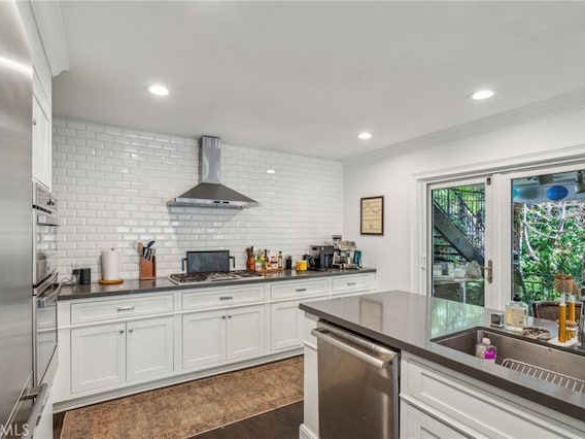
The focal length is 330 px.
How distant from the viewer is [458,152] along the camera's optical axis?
3290 mm

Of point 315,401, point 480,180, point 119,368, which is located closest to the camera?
point 315,401

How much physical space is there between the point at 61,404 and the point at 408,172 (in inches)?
153

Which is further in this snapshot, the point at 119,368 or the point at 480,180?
the point at 480,180

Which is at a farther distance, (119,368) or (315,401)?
(119,368)

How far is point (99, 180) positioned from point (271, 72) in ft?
6.65

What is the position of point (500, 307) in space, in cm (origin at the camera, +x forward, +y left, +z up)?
(302, -187, -80)

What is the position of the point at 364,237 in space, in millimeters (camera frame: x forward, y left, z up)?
(4409, -952, -241)

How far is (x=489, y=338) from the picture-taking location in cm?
163

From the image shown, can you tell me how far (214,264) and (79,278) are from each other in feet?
4.19

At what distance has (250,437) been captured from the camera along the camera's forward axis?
219 cm

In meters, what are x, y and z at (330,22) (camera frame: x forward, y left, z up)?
(1.63, -0.18, 0.98)

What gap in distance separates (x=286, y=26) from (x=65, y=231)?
2.60 meters

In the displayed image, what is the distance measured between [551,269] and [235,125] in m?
3.03

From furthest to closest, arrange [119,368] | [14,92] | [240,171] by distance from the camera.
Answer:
[240,171] → [119,368] → [14,92]

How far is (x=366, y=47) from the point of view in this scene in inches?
72.9

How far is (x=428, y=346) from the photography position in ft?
4.52

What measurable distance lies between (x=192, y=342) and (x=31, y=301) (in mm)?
2032

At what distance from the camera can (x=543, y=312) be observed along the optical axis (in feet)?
7.04

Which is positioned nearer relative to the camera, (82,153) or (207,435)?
(207,435)

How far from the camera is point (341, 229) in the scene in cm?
477

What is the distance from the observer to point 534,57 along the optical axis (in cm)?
198

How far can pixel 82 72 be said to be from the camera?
2061 millimetres
